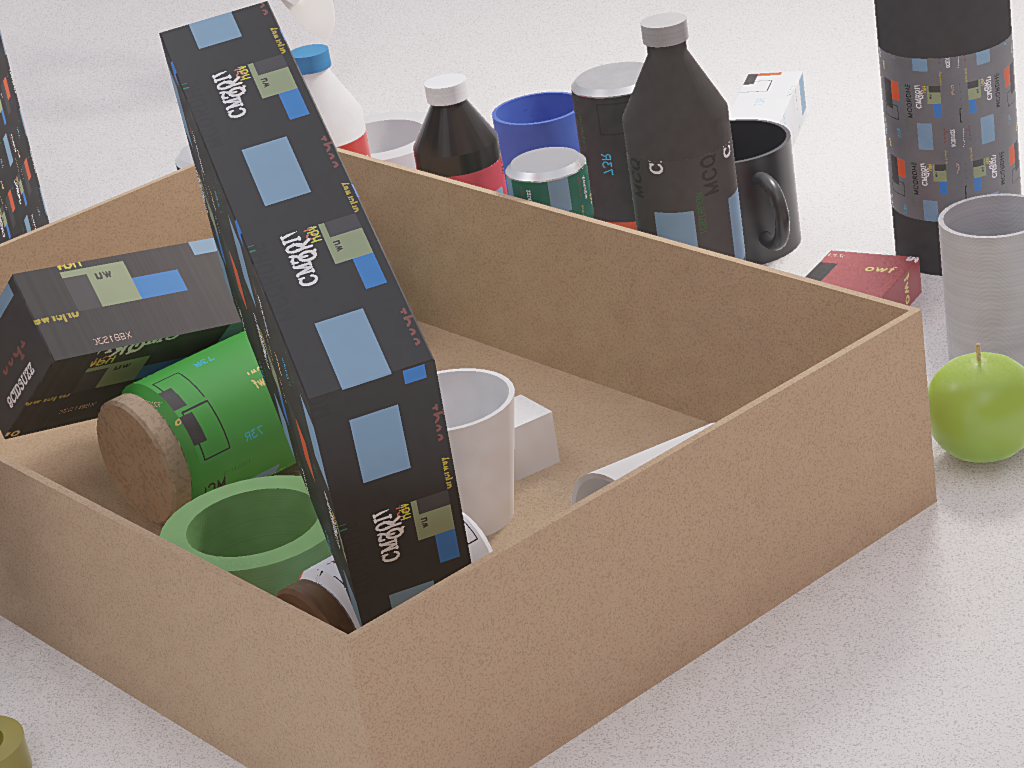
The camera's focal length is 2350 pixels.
Q: Need the farther of the jar at (192, 430) and the box at (320, 311) from the camera.
A: The jar
Q: Need the farther of the point at (7, 109) and the point at (627, 388) from the camera.
A: The point at (7, 109)
Q: Need the farther of the point at (583, 56) and the bottle at (681, 146) from the camera.
A: The point at (583, 56)
Q: Need the farther of the point at (665, 626) and the point at (498, 369) from the camera.
A: The point at (498, 369)
Q: Need the farther of the point at (741, 498) and the point at (71, 295) from the camera.
A: The point at (71, 295)
Q: Distance, the bottle at (681, 146) to the jar at (192, 430)? Round it.
A: 0.4 meters
